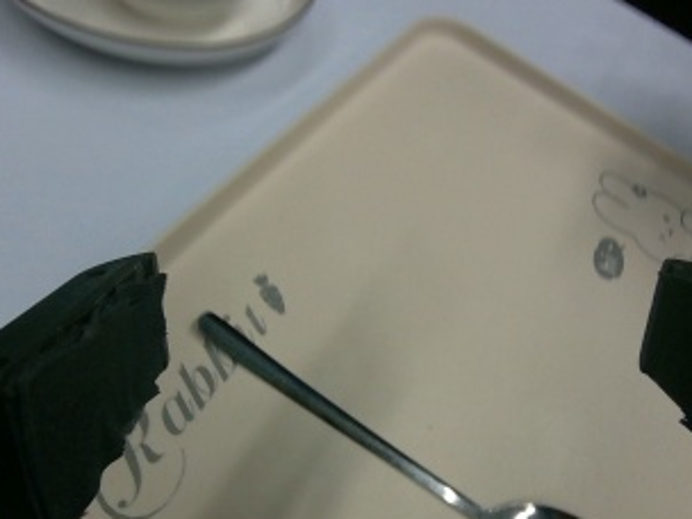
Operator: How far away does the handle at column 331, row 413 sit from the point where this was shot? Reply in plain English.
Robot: Its depth is about 19.2 centimetres.
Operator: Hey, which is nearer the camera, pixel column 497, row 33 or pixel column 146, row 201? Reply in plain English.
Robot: Going with pixel column 146, row 201.
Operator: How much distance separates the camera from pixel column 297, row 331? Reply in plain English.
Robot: Close to 20.7 centimetres.
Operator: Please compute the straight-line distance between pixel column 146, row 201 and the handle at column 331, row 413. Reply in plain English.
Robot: That's roughly 12.5 centimetres.
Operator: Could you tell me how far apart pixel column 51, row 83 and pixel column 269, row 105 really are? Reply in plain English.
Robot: It comes to 10.8 centimetres.
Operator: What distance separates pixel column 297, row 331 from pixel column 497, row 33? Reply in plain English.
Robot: Around 30.1 centimetres, point to point.
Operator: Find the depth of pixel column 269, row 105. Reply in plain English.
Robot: Roughly 27.7 centimetres from the viewpoint.
